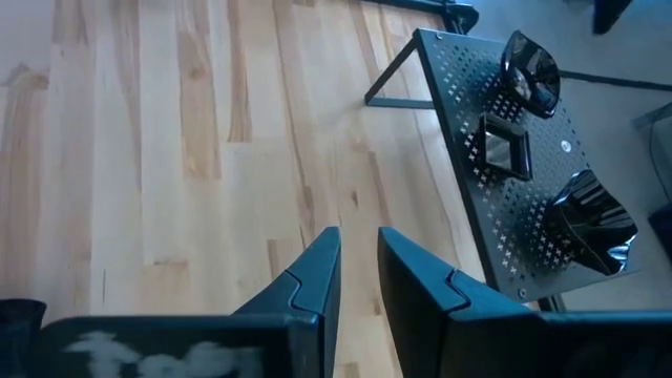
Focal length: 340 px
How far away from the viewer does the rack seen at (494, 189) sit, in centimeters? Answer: 35.8
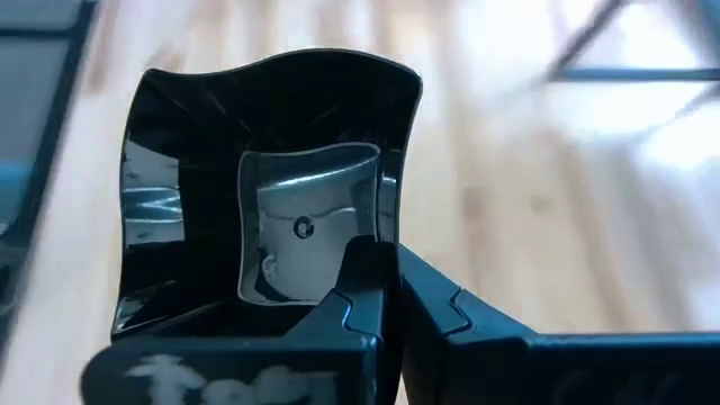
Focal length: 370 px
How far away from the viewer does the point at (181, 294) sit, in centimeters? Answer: 12.8
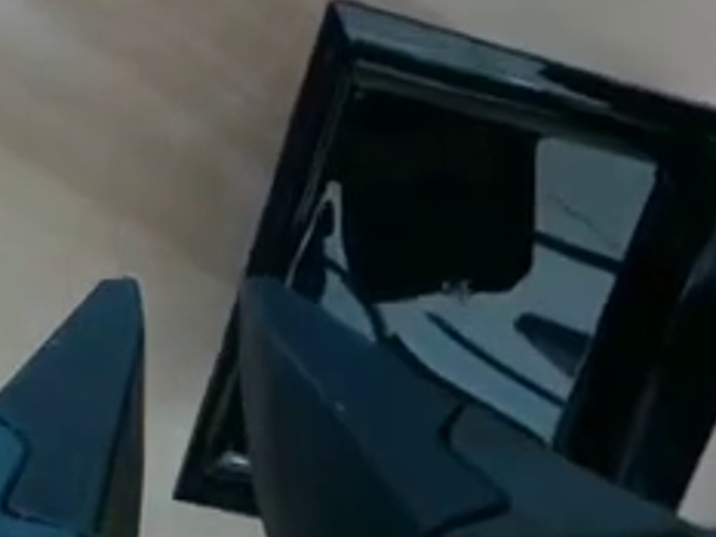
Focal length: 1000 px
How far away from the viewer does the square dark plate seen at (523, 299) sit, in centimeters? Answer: 13.2
